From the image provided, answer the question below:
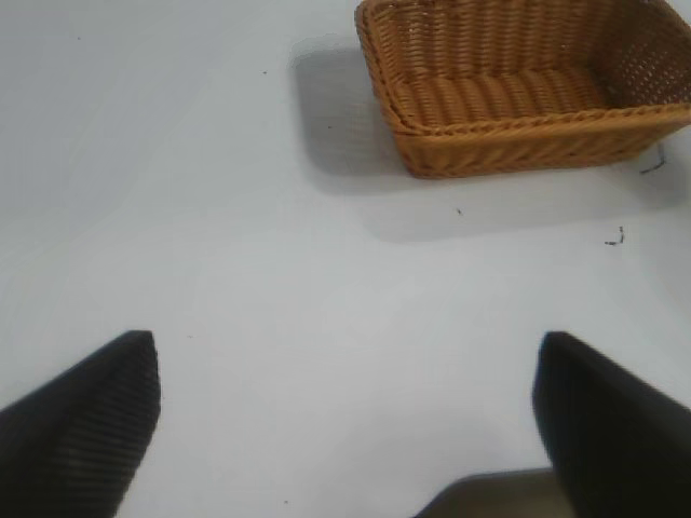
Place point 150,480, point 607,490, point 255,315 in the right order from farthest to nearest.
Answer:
point 255,315
point 150,480
point 607,490

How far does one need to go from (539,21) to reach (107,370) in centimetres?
48.9

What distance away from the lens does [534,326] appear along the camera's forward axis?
1.187 ft

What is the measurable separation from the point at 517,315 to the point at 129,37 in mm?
437

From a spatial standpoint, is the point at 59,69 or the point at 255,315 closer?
the point at 255,315

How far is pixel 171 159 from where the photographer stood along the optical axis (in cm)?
44.8

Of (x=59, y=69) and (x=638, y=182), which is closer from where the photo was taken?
(x=638, y=182)

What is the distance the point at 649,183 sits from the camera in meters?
0.445

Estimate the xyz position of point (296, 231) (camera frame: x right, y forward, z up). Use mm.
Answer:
(-41, 408, 10)

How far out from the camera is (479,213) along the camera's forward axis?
1.384 ft

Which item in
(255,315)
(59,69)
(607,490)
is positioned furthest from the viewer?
(59,69)

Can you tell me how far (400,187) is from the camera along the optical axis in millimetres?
436

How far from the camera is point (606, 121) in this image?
1.241 ft

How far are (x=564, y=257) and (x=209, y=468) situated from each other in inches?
10.73

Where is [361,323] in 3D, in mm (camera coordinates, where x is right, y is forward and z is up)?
(6, 365, -51)

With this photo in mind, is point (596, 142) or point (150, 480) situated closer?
point (150, 480)

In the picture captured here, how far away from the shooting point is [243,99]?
493mm

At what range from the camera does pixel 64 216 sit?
0.413 m

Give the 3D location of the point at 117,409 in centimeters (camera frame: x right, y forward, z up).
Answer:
(-4.3, 10.4, -3.0)

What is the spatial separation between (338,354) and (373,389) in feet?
0.101

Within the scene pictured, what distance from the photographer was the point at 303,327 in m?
0.363

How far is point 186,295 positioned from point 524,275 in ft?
0.762

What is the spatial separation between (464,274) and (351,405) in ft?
0.400
